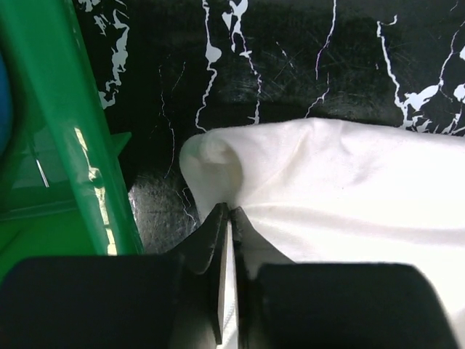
- how much distance between gripper fingers and the cloth located at 335,190
- Approx. 5.8 cm
